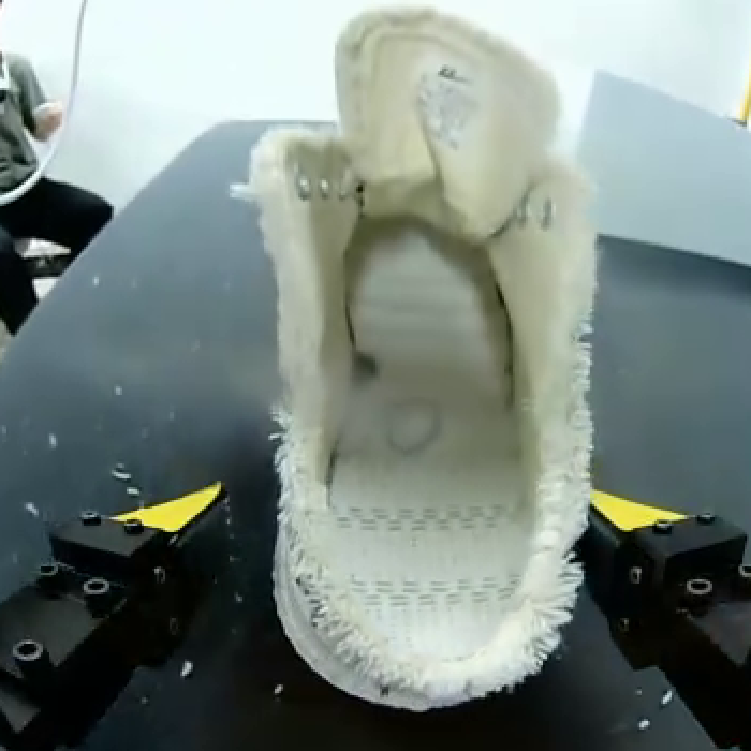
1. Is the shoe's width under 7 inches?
Yes
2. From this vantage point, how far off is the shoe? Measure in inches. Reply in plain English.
It's about 5.6 inches away.
